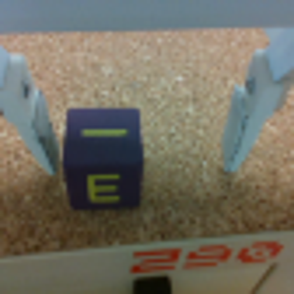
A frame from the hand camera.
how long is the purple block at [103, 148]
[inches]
around 1.8 in

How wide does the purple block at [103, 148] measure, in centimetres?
My estimate is 3.3 cm.

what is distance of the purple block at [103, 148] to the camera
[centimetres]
Estimated at 15.9 cm.

